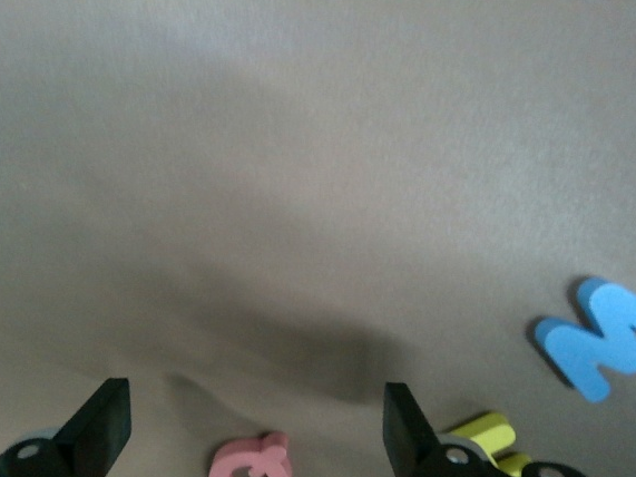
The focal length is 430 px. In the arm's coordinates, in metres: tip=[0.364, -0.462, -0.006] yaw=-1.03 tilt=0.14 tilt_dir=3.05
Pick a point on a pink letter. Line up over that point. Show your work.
Pink letter: at (250, 473)
Spot straight below the gripper: (258, 401)
Offset right in the picture ≈ -0.003 m
Offset up in the picture ≈ -0.026 m
Picture right, in the arm's axes = (cos(yaw), sin(yaw)) = (cos(-1.03), sin(-1.03)) = (0.515, -0.857)
Picture up, in the arm's axes = (-sin(yaw), cos(yaw)) = (0.857, 0.515)
Move = offset right · picture right + offset up · picture up = -0.003 · (0.515, -0.857) + (-0.026) · (0.857, 0.515) = (-0.024, -0.011) m
Target = tip + move = (0.364, -0.462) + (-0.024, -0.011) = (0.340, -0.473) m
Length of the move = √((-0.024)² + (-0.011)²) = 0.026 m
Lined up already (within 0.02 m)? 0.026 ≥ 0.02, so no
